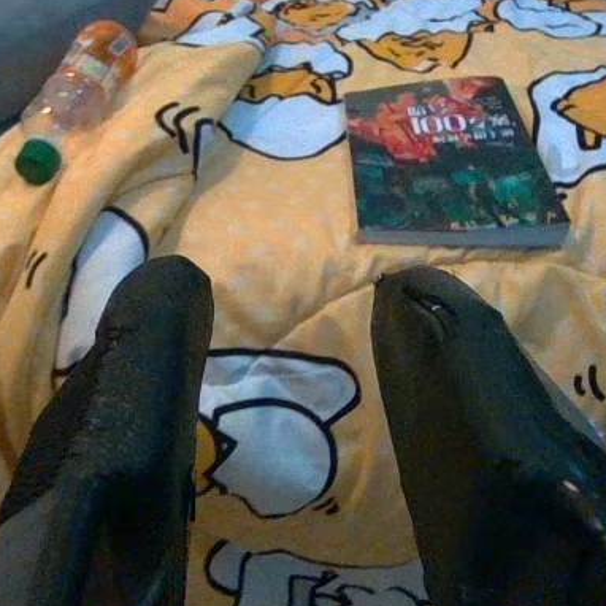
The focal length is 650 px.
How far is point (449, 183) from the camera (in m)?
0.496
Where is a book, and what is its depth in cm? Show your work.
Location: (449, 159)
Opposite edges: (354, 172), (541, 160)
Size in the image = sqrt((541 - 354)^2 + (172 - 160)^2) = 187 px
Actual size: about 14.2 cm
Depth = focal length * actual size / size in the image = 650 * 14.2 / 187 = 49.4 cm
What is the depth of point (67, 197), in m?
0.470
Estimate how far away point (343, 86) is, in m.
0.653
